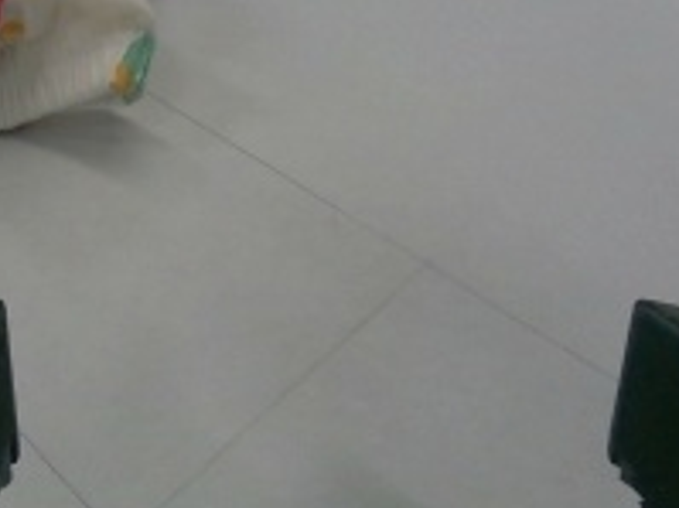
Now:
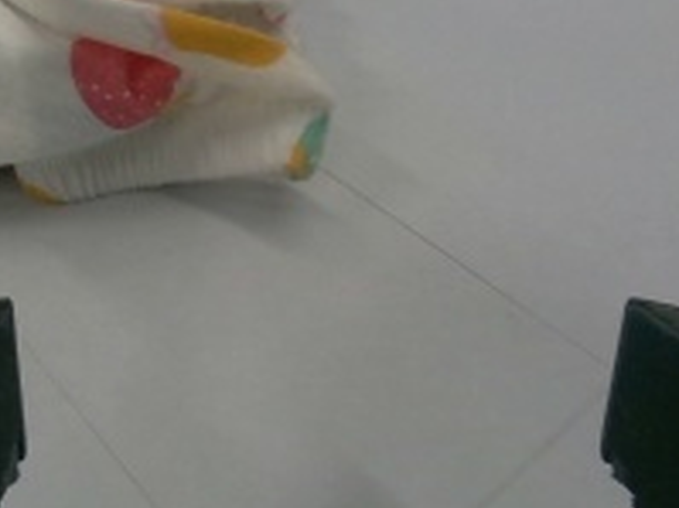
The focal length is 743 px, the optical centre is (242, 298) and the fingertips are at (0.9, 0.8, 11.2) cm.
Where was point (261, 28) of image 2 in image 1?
out of view
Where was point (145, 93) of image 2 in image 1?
out of view
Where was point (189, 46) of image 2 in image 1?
out of view
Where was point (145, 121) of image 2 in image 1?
out of view
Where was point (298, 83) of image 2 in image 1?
out of view
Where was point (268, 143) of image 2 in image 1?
[95, 63]
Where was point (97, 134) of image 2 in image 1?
out of view
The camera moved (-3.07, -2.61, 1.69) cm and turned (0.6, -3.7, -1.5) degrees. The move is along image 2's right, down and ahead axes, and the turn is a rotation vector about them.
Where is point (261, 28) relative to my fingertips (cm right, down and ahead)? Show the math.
In image 1: out of view, so can't triangulate
Depth by eye ~ 19.3 cm
Right of the camera = (x - centre x) * depth / focal length = (261 - 242) * 19.3 / 743 = 0.5 cm
Down from the camera = (y - centre y) * depth / focal length = (28 - 298) * 19.3 / 743 = -7.0 cm
Offset = (right, down, depth) - fingertips = (0.5, -7.0, 19.3) - (0.9, 0.8, 11.2) = (-0.4, -7.8, 8.1) cm
Would closing now pinch that exact spot? no
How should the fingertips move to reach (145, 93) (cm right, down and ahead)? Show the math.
In image 1: out of view, so can't triangulate
Depth by eye ~ 17.4 cm
Right of the camera = (x - centre x) * depth / focal length = (145 - 242) * 17.4 / 743 = -2.3 cm
Down from the camera = (y - centre y) * depth / focal length = (93 - 298) * 17.4 / 743 = -4.8 cm
Offset = (right, down, depth) - fingertips = (-2.3, -4.8, 17.4) - (0.9, 0.8, 11.2) = (-3.2, -5.6, 6.2) cm
Would closing now pinch that exact spot? no
